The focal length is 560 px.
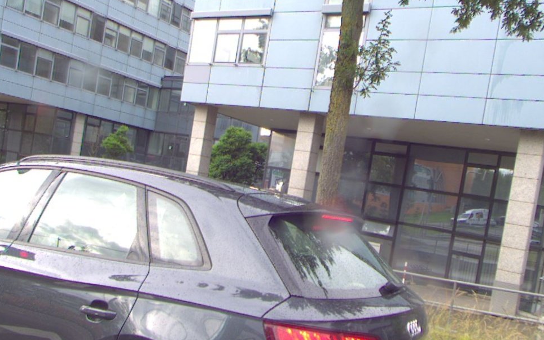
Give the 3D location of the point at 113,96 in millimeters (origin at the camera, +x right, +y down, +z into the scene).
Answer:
(-12461, -5534, 43674)

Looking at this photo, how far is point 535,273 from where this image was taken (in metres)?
22.8

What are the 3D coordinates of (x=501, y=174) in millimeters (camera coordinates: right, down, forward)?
(10495, 217, 26001)

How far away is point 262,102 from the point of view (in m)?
21.0

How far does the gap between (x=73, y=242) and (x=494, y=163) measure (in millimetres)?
25641

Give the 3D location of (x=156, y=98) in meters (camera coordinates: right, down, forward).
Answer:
(-9.24, -5.48, 44.65)

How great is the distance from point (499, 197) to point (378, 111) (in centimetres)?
1058

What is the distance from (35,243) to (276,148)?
82.4 feet

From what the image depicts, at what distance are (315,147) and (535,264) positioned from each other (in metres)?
9.52

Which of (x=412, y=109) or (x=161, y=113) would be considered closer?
(x=412, y=109)

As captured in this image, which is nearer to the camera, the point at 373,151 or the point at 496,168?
the point at 496,168

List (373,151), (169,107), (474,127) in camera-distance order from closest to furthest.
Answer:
(474,127)
(373,151)
(169,107)

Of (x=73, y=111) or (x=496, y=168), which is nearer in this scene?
(x=496, y=168)

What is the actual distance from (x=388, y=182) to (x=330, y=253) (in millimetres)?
24681

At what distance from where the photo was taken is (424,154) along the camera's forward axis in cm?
2411

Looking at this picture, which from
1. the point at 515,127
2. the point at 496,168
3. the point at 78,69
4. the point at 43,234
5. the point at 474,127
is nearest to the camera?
the point at 43,234

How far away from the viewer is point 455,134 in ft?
64.6

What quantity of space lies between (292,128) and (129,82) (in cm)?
2087

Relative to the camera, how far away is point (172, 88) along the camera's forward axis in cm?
4380

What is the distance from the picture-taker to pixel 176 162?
4314cm

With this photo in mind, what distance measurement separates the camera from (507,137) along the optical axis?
18623 millimetres

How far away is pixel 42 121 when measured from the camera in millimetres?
42392

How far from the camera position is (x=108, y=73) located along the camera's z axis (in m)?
40.8
